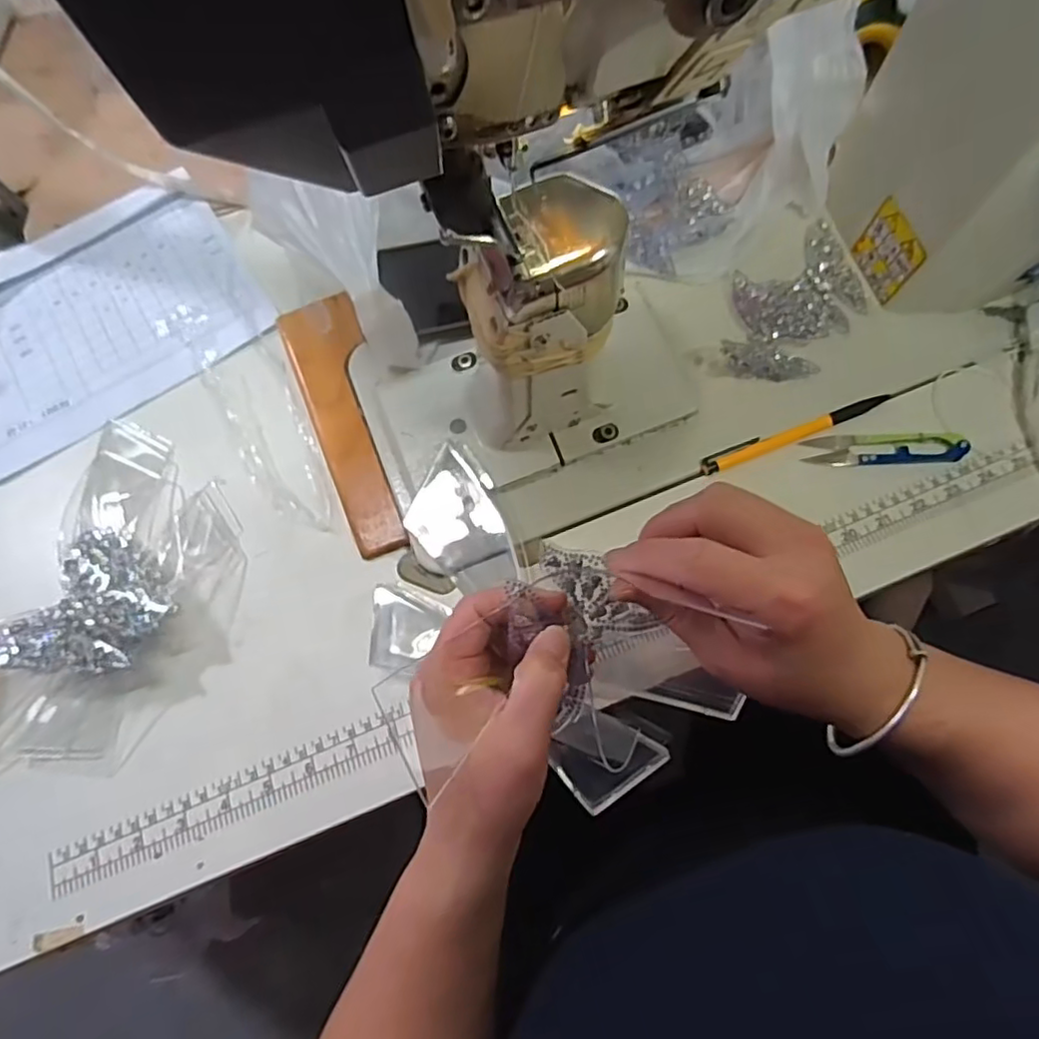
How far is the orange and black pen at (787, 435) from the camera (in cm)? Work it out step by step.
Opposite edges: (701, 470), (891, 397)
Physical size parallel to the image plane ≈ 13.9 cm
Size in pixels = sqrt((891 - 701)^2 + (470 - 397)^2) = 204 px
Focal length ≈ 650 px
Depth = focal length * physical size / size in pixels = 650 * 13.9 / 204 = 44.3 cm
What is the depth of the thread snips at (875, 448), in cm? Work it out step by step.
Opposite edges: (805, 452), (971, 448)
Physical size parallel to the image plane ≈ 11.2 cm
Size in pixels = sqrt((971 - 805)^2 + (452 - 448)^2) = 166 px
Depth = focal length * physical size / size in pixels = 650 * 11.2 / 166 = 43.9 cm
